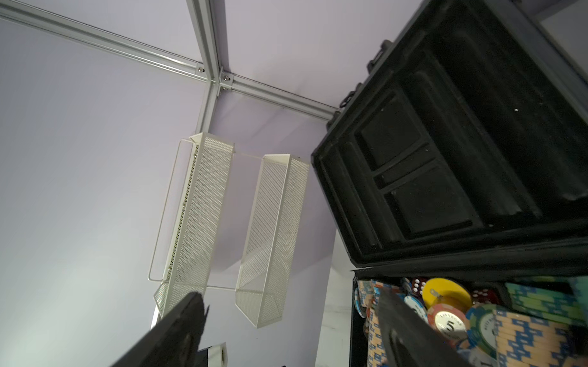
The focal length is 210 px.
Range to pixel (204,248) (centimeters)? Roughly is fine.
47 cm
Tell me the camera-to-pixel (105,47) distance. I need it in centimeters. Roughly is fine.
49 cm
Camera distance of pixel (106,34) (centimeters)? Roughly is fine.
47 cm
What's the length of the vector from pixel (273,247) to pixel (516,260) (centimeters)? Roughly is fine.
35 cm
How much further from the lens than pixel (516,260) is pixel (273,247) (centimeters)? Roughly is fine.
26 cm
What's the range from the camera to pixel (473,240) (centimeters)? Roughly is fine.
22 cm
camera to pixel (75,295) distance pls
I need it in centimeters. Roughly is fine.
48 cm
